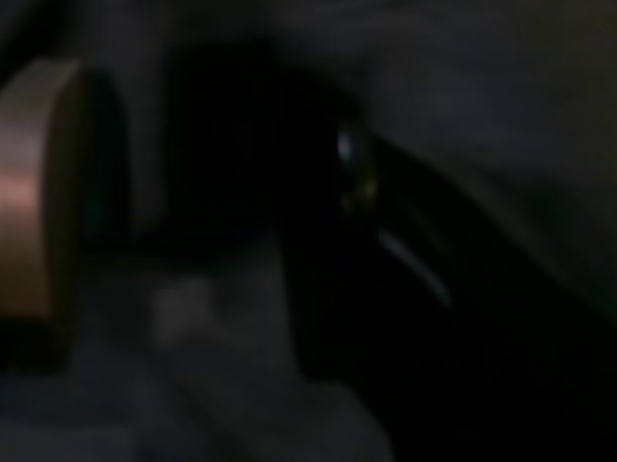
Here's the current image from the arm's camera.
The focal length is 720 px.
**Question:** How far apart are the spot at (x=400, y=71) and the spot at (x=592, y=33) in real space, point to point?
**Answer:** 42 millimetres

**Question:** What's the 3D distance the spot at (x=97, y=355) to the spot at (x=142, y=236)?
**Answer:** 34 millimetres

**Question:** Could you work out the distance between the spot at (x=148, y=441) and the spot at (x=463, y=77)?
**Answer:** 117 millimetres

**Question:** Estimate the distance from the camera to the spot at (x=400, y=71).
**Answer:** 158 millimetres

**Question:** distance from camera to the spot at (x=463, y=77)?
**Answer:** 162 millimetres

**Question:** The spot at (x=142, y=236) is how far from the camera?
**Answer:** 162 millimetres

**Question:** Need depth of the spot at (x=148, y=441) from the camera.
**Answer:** 185 millimetres

